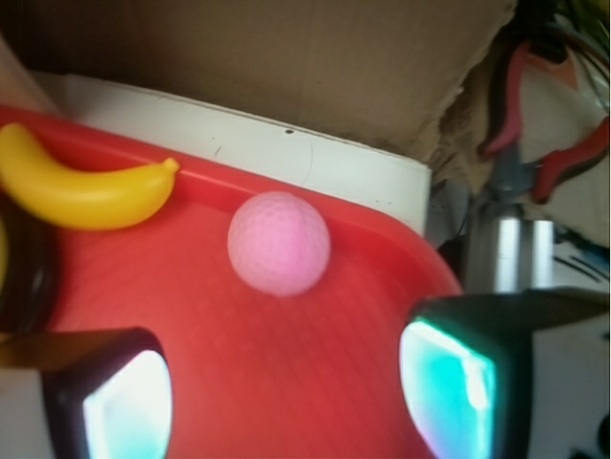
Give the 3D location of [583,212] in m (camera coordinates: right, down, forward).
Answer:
(0.155, -0.011, 0.152)

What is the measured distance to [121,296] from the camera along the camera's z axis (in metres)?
0.135

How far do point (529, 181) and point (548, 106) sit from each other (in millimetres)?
64

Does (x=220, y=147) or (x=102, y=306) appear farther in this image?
(x=220, y=147)

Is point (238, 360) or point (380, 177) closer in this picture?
point (238, 360)

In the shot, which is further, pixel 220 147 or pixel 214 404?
pixel 220 147

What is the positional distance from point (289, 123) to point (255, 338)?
0.375ft

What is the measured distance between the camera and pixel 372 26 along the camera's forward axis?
0.128m

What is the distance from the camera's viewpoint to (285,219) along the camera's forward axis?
0.118m

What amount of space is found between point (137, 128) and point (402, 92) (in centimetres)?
13.5

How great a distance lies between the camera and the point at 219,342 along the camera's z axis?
133 millimetres

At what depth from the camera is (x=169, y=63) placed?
166mm

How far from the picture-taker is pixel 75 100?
0.166 metres

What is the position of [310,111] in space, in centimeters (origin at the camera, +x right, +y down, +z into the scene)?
(1.1, -6.6, 17.0)

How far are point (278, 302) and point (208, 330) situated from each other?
0.106ft

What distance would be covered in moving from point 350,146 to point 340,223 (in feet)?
0.176

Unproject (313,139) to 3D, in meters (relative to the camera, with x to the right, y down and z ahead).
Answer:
(0.013, -0.051, 0.170)

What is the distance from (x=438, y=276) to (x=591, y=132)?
13.9 cm

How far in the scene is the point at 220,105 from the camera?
181 mm

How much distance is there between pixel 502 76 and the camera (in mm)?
159

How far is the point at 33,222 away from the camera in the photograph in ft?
0.427
